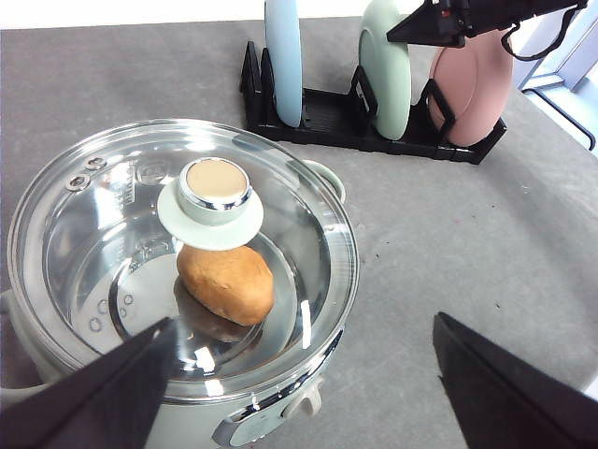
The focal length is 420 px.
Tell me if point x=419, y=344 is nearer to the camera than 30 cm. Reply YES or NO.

NO

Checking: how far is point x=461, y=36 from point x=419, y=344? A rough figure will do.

About 37 cm

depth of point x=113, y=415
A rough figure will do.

About 9 cm

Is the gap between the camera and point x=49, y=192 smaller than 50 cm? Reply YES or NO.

YES

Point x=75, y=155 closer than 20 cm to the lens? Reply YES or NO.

NO

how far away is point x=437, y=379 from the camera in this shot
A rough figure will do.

About 46 cm

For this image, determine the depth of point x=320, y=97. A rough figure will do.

About 71 cm

